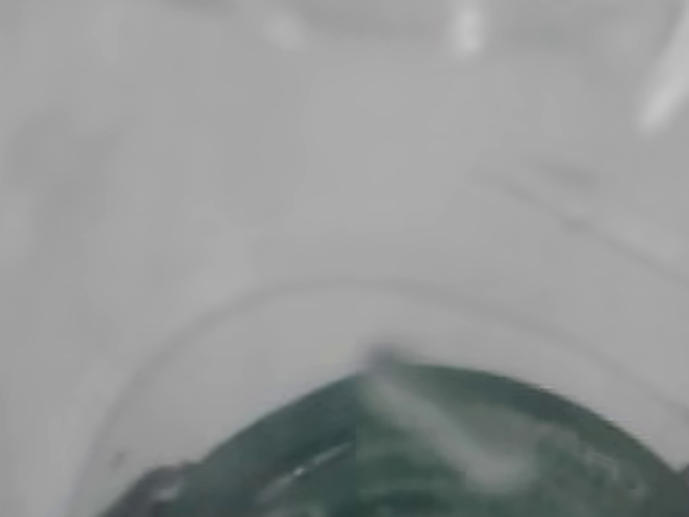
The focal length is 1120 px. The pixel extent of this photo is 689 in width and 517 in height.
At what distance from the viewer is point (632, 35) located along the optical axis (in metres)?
0.38

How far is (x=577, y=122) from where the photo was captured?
349mm

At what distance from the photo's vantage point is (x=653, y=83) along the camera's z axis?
36.2 centimetres

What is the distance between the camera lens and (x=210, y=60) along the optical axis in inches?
14.48

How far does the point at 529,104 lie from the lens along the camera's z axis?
356mm
